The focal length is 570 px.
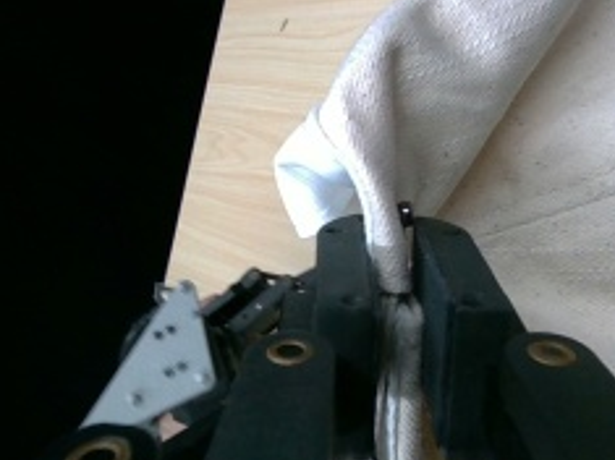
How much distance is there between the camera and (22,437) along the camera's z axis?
0.866 metres

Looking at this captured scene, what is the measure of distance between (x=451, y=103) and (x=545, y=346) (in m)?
0.071

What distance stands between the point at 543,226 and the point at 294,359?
0.396ft

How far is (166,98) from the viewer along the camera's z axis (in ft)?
2.835

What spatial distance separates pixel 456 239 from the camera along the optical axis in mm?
94

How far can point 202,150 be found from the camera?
64.3 cm

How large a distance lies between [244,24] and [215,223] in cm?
21.7

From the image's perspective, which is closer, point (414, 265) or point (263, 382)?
point (263, 382)

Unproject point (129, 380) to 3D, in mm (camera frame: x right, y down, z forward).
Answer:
(-89, 76, 292)

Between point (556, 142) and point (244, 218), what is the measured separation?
44.6 cm

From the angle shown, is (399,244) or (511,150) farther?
(511,150)

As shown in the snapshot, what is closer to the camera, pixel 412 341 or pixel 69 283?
pixel 412 341

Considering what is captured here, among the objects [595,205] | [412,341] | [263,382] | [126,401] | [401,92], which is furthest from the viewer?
[126,401]

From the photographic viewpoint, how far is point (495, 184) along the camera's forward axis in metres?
0.164

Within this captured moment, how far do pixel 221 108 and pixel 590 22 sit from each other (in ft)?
1.689

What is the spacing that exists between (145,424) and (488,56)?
242 millimetres

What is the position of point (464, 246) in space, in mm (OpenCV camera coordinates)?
(25, 3, 91)

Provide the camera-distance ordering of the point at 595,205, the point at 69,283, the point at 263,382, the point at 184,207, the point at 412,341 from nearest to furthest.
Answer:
1. the point at 263,382
2. the point at 412,341
3. the point at 595,205
4. the point at 184,207
5. the point at 69,283

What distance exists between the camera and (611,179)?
0.157 metres

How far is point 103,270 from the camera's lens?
87.3cm

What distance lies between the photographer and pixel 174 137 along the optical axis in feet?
2.911

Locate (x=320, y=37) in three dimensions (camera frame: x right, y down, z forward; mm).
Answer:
(13, -183, 539)

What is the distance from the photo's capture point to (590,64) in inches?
6.06
